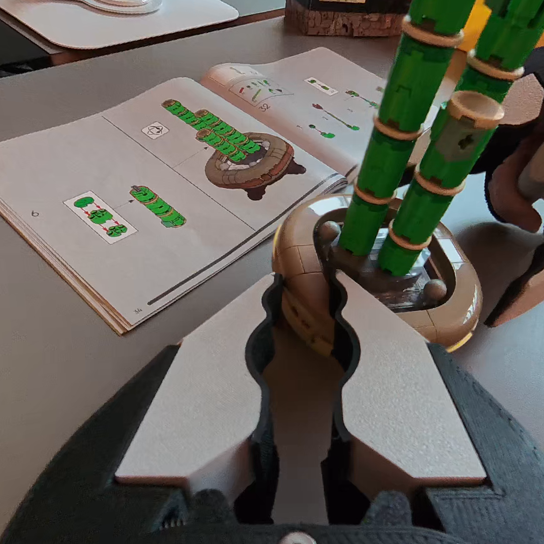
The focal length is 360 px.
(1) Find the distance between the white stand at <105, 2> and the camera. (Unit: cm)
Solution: Roughly 42.3 centimetres.
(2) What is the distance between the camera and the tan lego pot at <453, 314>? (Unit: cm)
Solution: Roughly 14.3 centimetres.
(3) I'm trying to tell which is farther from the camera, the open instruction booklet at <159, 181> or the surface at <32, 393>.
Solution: The open instruction booklet at <159, 181>.
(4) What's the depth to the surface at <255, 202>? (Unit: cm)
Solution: Roughly 25.3 centimetres.
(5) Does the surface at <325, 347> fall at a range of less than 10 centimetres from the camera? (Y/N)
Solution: N.
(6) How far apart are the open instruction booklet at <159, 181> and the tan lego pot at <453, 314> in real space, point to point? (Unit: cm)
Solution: Roughly 20.7 centimetres.
